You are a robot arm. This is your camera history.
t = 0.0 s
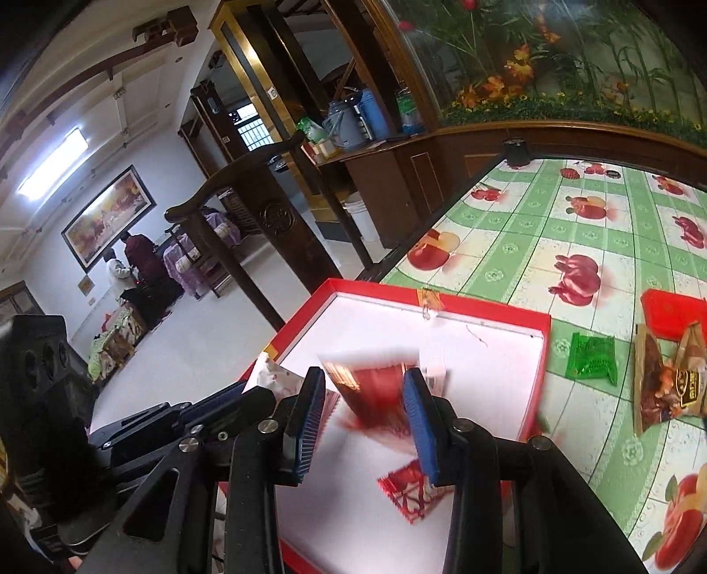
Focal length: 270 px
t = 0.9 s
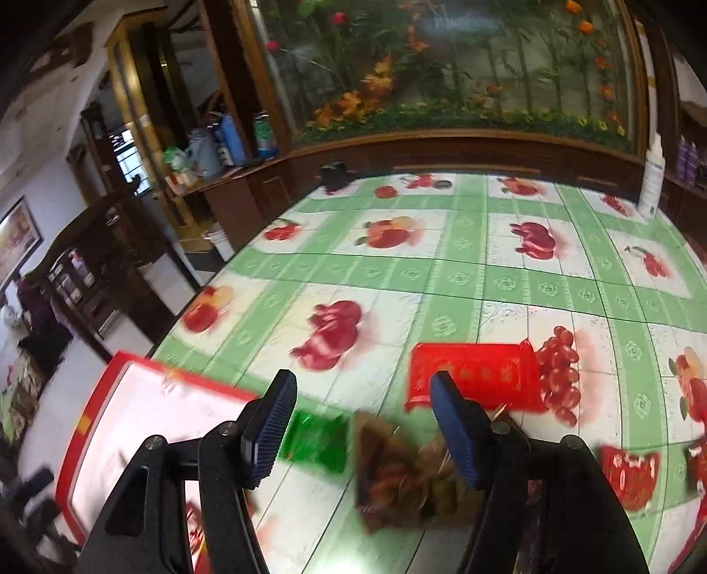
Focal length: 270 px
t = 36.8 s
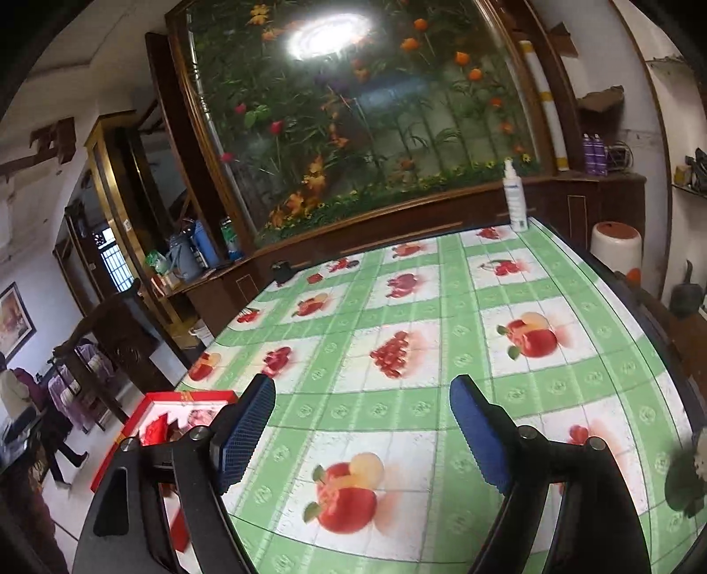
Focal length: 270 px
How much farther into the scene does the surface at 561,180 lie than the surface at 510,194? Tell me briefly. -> The surface at 561,180 is farther by 0.45 meters.
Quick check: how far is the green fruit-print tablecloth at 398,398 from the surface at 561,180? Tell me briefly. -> I'd say 1.38 meters.
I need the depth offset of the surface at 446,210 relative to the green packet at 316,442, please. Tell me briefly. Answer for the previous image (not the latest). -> 0.21 meters more distance.
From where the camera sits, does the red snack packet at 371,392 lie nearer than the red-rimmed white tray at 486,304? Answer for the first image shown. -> Yep
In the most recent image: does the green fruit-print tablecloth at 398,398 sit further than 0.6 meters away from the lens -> Nope
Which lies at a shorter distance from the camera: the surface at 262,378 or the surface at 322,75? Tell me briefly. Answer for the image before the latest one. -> The surface at 262,378 is nearer the lens.
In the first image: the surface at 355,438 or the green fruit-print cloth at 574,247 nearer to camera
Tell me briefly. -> The surface at 355,438, by the look of it.
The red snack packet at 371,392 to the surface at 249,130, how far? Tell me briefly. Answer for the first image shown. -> 5.02 meters or so.
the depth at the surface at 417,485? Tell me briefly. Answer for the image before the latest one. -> The camera is 0.12 meters from the surface at 417,485.
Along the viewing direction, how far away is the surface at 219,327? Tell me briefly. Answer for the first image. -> It's roughly 2.13 meters from the lens.
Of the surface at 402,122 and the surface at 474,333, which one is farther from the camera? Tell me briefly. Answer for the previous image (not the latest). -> The surface at 402,122 lies farther out.
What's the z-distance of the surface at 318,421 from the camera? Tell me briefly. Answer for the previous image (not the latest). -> 0.19 meters, roughly.
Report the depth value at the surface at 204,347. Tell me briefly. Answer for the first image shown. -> The surface at 204,347 sits about 2.00 meters away.
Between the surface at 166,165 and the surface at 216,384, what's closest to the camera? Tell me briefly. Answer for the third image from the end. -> The surface at 216,384 is nearer the lens.
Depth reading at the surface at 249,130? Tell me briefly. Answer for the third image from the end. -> 3.68 meters or so.
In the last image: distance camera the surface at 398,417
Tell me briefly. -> Approximately 0.27 meters.
